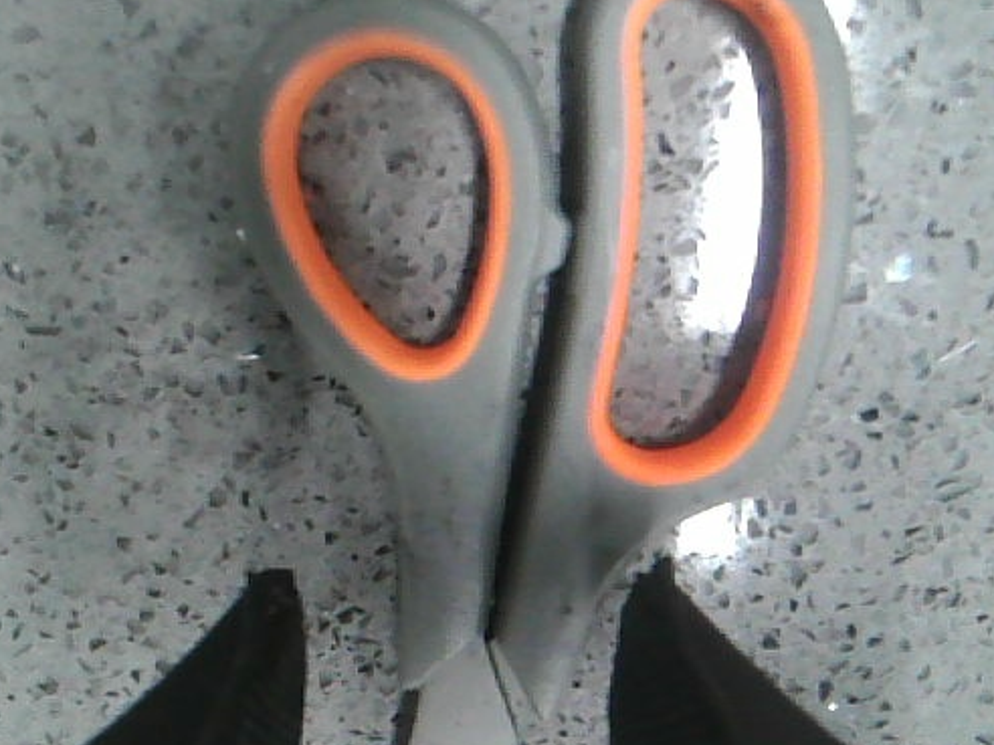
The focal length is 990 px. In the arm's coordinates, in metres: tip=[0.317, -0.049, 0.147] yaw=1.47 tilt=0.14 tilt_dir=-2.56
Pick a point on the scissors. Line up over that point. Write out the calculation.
Scissors: pixel (524, 511)
Spot straight below the gripper: (471, 570)
Offset right in the image ≈ 0.007 m
Offset up in the image ≈ 0.009 m
Image right, in the arm's axes = (cos(yaw), sin(yaw)) = (cos(1.47), sin(1.47)) = (0.101, 0.995)
Image up, in the arm's axes = (-sin(yaw), cos(yaw)) = (-0.995, 0.101)
Move = offset right × image right + offset up × image up = 0.007 × (0.101, 0.995) + 0.009 × (-0.995, 0.101) = (-0.008, 0.008) m
Target = tip + move = (0.317, -0.049) + (-0.008, 0.008) = (0.309, -0.041) m
Distance to move = √((-0.008)² + 0.008²) = 0.011 m
Lined up before moving (within 0.02 m)? 0.011 < 0.02, so yes
